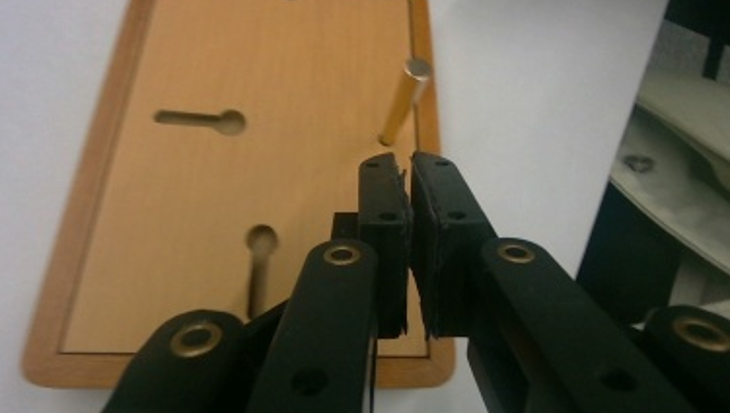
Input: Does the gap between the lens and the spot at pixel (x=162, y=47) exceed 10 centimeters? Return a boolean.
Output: True
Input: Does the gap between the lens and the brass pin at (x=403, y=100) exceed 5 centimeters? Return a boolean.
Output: True
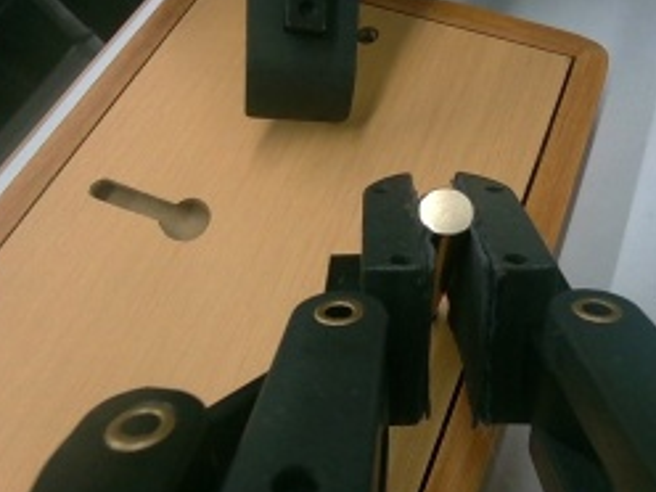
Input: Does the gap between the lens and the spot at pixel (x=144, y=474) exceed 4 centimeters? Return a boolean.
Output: True
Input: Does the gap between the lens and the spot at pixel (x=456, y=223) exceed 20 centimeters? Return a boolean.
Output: False
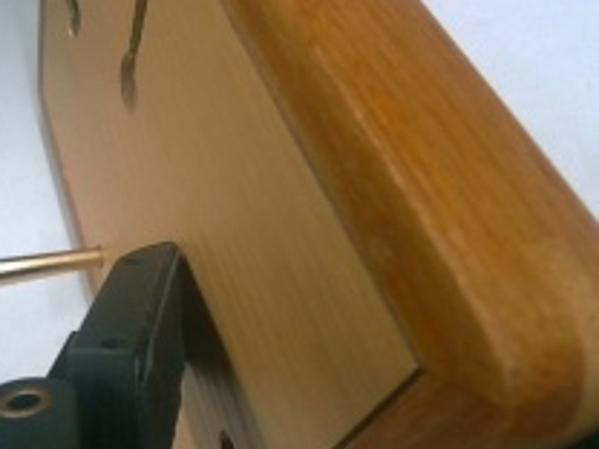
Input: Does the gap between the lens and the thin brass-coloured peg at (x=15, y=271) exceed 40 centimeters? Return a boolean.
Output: False
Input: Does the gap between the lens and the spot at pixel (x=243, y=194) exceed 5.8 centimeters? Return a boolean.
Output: True
